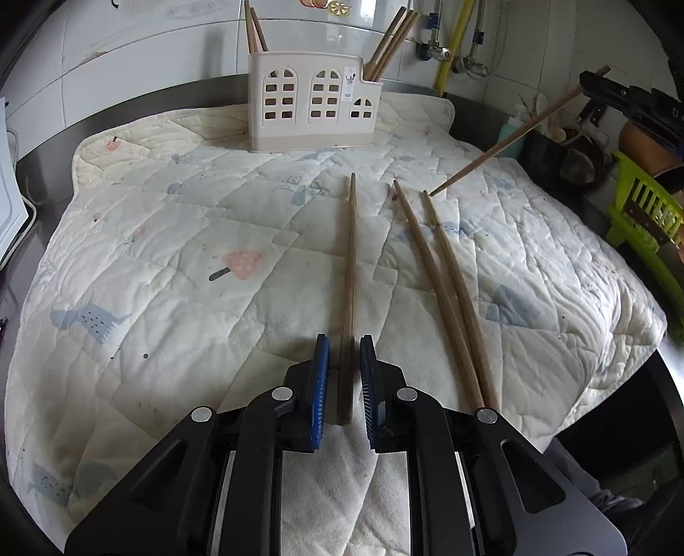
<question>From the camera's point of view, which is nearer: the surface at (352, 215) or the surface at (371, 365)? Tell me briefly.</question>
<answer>Looks like the surface at (371, 365).</answer>
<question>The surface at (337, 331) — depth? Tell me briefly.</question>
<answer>Looks like 13.5cm.</answer>
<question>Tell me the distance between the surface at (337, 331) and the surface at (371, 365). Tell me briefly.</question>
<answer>Approximately 4.4cm.</answer>
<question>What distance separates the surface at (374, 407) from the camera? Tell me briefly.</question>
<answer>I'd say 7.3cm.</answer>
